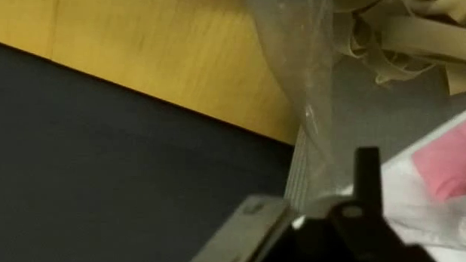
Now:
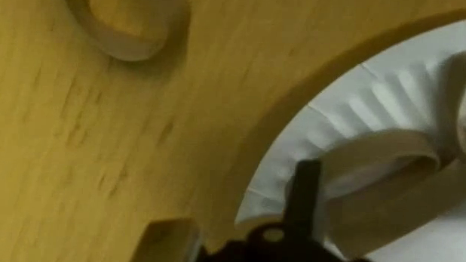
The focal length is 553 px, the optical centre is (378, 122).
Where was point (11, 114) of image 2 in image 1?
out of view
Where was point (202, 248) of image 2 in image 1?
on the gripper
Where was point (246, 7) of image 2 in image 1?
out of view
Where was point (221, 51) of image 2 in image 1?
out of view
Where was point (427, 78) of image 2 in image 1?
out of view
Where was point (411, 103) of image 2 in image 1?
out of view
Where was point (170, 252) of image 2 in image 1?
on the gripper
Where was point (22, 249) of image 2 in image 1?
out of view
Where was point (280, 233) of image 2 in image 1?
on the gripper
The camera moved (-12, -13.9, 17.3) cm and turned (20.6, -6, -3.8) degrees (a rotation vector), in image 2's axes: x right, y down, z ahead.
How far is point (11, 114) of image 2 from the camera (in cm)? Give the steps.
Match in image 1: out of view, so can't triangulate
Depth: about 21.5 cm
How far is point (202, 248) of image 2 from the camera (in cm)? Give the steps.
Match in image 1: it moves with the camera, so can't triangulate
Depth: about 11.1 cm
